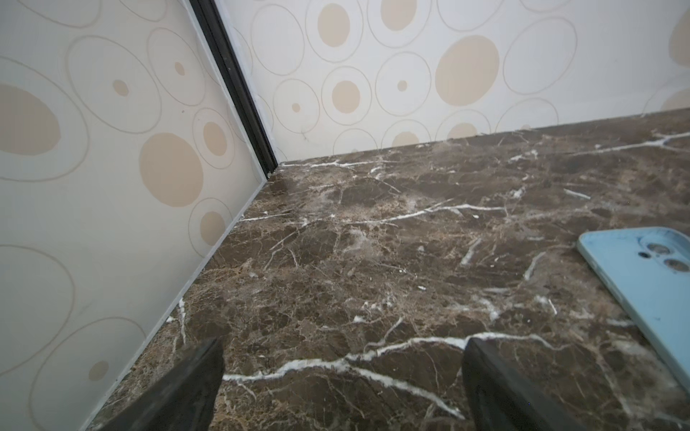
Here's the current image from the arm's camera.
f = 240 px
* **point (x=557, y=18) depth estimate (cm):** 37.6
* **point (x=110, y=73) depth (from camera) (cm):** 30.2
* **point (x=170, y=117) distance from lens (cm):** 37.4
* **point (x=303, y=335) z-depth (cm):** 22.9
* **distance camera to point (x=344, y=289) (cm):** 25.8
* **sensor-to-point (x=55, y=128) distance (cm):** 25.0
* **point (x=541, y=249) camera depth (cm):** 24.2
